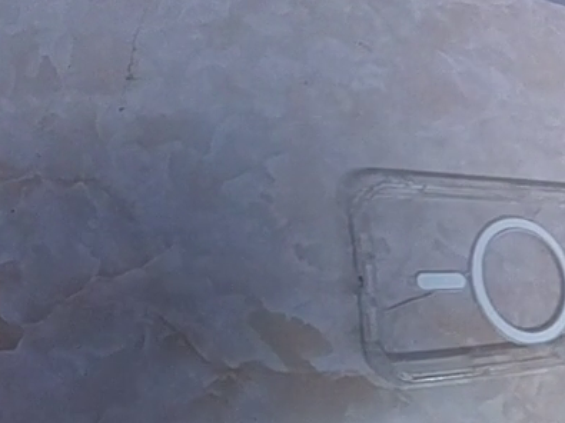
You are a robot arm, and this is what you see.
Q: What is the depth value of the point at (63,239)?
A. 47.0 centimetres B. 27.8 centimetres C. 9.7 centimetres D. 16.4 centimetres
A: D
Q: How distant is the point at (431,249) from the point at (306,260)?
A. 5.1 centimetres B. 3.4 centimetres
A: A
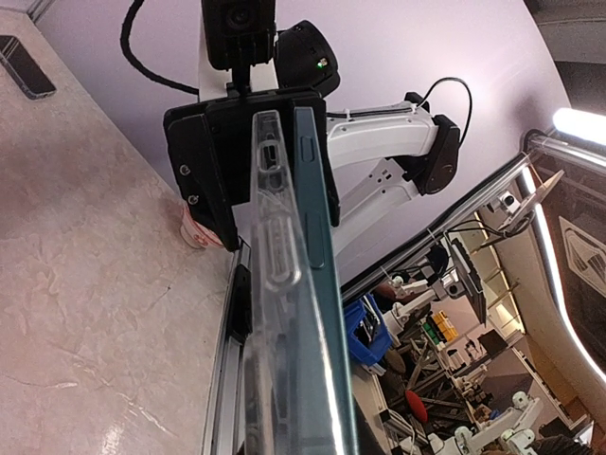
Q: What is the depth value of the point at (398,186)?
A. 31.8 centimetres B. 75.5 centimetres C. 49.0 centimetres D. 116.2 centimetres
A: C
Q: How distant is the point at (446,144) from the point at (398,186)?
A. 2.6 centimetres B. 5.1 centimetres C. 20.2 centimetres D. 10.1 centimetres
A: D
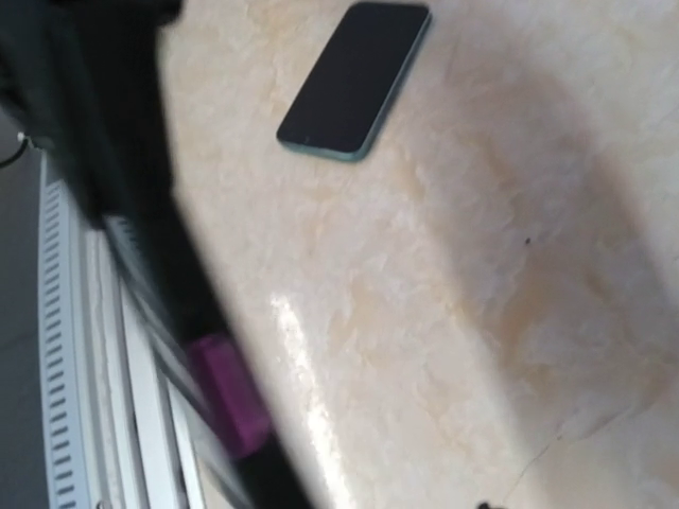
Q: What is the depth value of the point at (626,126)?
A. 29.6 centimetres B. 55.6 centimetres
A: A
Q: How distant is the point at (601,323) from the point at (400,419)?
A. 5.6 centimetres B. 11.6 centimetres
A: B
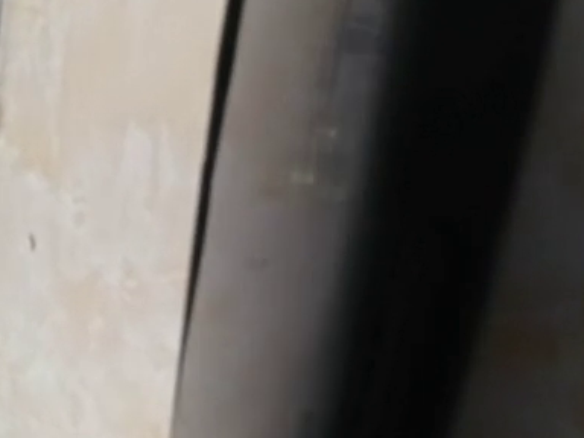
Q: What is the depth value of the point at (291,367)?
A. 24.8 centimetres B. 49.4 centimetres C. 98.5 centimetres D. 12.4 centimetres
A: D
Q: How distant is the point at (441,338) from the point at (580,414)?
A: 2.1 centimetres
